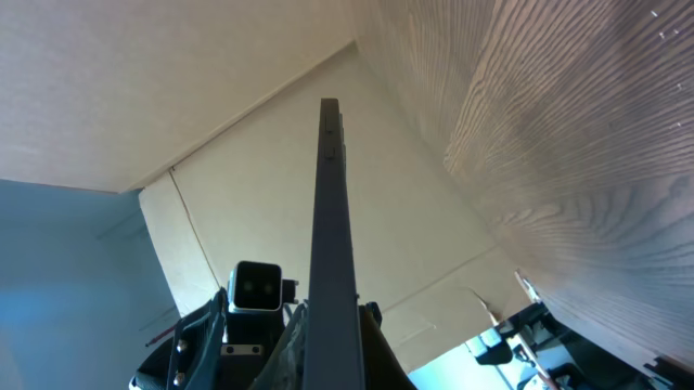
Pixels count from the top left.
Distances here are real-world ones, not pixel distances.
Prompt: How far apart, point to point, are the spot at (447, 41) and the spot at (515, 313)?
Response: Approximately 0.651 meters.

Prompt: Seen from the camera, which is farther off, the spot at (447, 41) or the spot at (45, 239)?
Response: The spot at (45, 239) lies farther out.

Prompt: What is the depth value of the spot at (541, 53)?
Response: Around 0.250 meters.

Prompt: Is it the spot at (90, 208) or the spot at (515, 313) that's farther from the camera?
Response: Probably the spot at (90, 208).

Prompt: Tell me whether the spot at (270, 156) is closer to the camera than the spot at (375, 283). Reply YES or NO.
Response: NO

